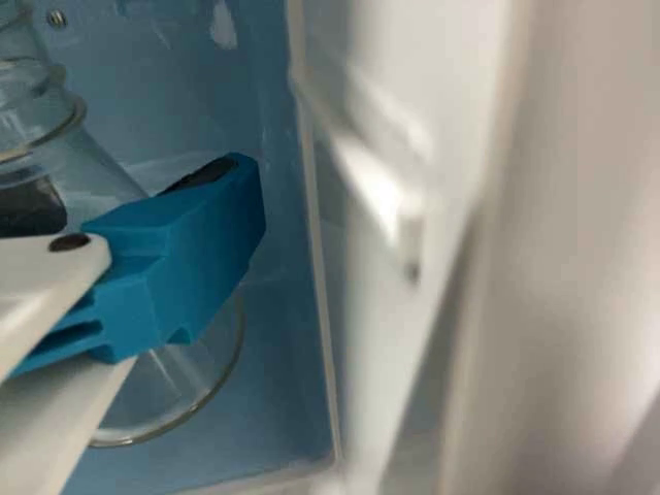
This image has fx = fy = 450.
[request] Along the viewing direction, how far away is pixel (145, 458)?
[reply] 19.1 cm.
